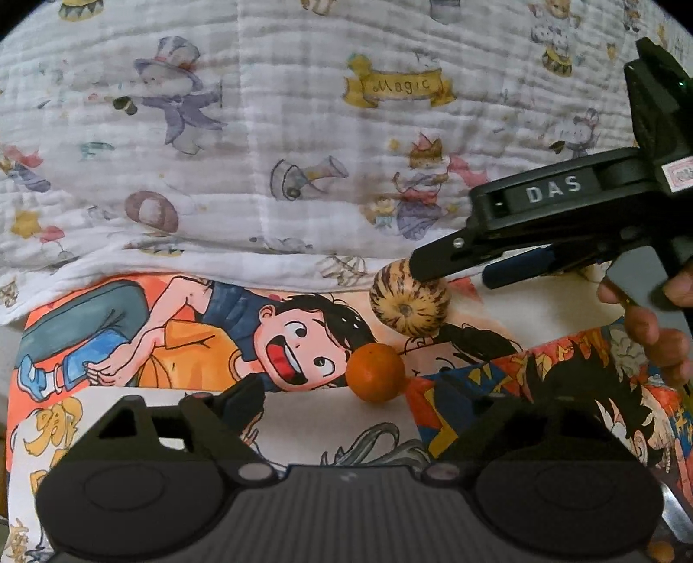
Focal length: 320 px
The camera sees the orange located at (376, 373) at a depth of 16.8 cm.
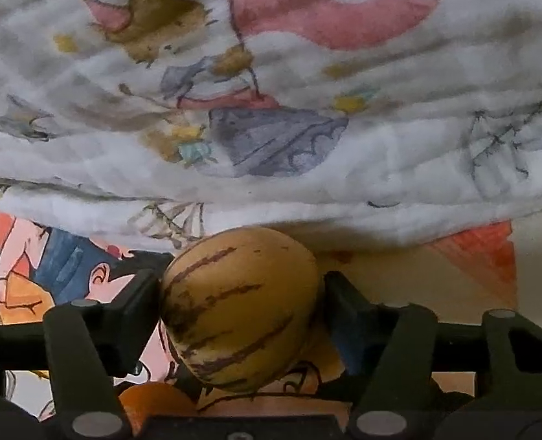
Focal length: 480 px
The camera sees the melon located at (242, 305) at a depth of 12.1 cm.
